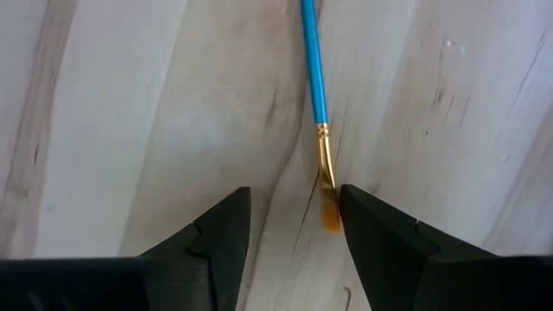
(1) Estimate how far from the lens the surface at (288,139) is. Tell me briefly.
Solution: In this image, the depth of the surface at (288,139) is roughly 10.9 centimeters.
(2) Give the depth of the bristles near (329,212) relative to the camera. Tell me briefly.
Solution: The bristles near (329,212) sits 10.9 centimeters from the camera.
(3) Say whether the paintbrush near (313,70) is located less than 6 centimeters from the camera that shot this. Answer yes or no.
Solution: no
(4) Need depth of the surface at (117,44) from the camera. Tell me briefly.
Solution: From where the picture was taken, the surface at (117,44) is about 11.0 centimeters away.
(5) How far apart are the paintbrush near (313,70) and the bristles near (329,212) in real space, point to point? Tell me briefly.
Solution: The real-world distance between the paintbrush near (313,70) and the bristles near (329,212) is approximately 5.4 centimeters.
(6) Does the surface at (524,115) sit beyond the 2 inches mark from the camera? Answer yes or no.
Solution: yes
